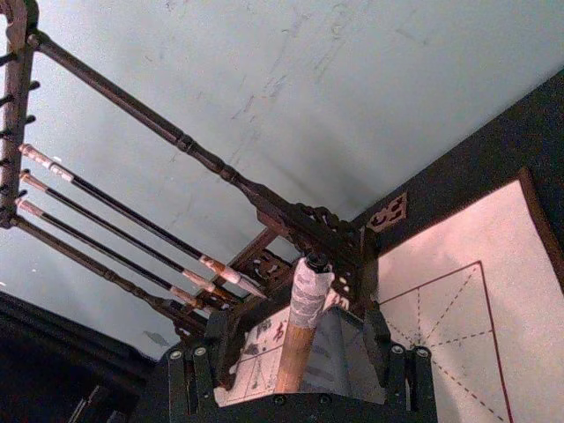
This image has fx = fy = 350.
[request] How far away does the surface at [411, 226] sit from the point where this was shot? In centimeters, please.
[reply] 31.3 cm
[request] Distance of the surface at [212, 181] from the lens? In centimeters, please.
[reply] 44.9 cm
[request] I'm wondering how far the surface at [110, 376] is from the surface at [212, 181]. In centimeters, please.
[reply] 77.0 cm
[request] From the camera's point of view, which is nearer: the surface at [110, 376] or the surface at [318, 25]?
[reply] the surface at [318, 25]
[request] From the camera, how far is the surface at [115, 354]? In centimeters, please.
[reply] 94.8 cm
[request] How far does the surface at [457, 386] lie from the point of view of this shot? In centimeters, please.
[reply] 19.2 cm
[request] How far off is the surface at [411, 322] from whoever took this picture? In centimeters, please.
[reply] 24.8 cm
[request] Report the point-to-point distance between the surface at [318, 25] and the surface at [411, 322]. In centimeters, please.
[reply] 24.8 cm
